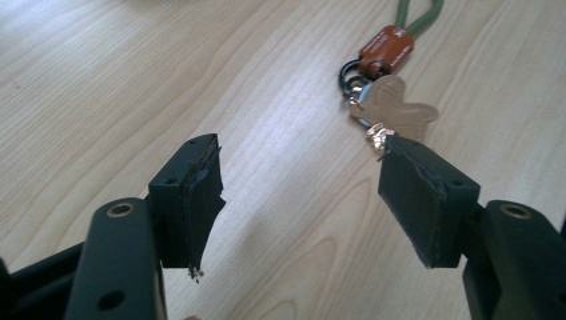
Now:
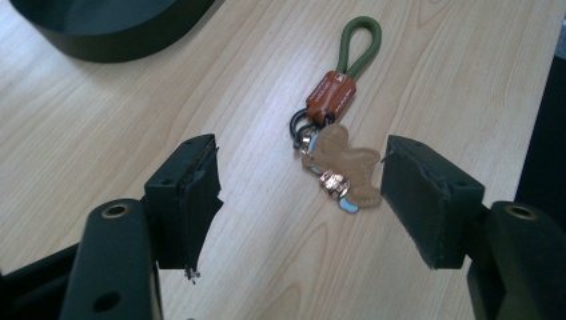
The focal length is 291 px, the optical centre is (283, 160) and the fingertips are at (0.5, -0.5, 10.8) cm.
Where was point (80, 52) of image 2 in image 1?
out of view
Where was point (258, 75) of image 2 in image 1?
[309, 21]
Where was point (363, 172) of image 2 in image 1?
[417, 130]
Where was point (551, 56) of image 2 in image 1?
out of view
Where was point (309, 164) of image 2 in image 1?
[357, 115]
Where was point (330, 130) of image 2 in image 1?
[385, 80]
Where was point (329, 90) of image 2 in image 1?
[386, 44]
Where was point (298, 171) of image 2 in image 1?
[344, 121]
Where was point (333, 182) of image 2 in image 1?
[381, 136]
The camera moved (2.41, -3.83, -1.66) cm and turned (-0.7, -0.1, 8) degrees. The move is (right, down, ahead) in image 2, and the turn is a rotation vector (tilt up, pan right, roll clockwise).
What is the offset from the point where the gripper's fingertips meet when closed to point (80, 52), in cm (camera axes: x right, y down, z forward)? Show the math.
Match in image 1: out of view, so can't triangulate
Estimated depth ≈ 21.9 cm
Right of the camera = (x − centre x) × depth / focal length = (80 − 283) × 21.9 / 291 = -15.3 cm
Down from the camera = (y − centre y) × depth / focal length = (52 − 160) × 21.9 / 291 = -8.1 cm
From the fingertips = (right, down, depth) − fingertips = (-15.3, -8.1, 21.9) − (0.5, -0.5, 10.8) = (-15.8, -7.6, 11.1) cm
Would closing now pinch that exact spot? no
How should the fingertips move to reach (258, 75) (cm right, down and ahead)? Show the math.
Match in image 1: (309, 21)
Lens distortion: small
Corrected for the turn = (309, 21) rotated by (0.7, 0.1, -8) degrees = (290, 14)
Shift in y = 14 − 75 = -61 px
Pixels from centre = 14 − 160 = -146 px
Depth = (focal length × move down − pixels from centre × move ahead) / shift = (291 × (-3.83) − (-146) × (-1.66)) / (-61) = (-1114.53 − 242.36) / (-61) = -1356.89 / (-61) = 22.2 cm
Right of the camera = (x − centre x) × depth / focal length = (258 − 283) × 22.2 / 291 = -1.9 cm
Down from the camera = (y − centre y) × depth / focal length = (75 − 160) × 22.2 / 291 = -6.5 cm
From the fingertips = (right, down, depth) − fingertips = (-1.9, -6.5, 22.2) − (0.5, -0.5, 10.8) = (-2.4, -6.0, 11.4) cm
Would closing now pinch that exact spot? no
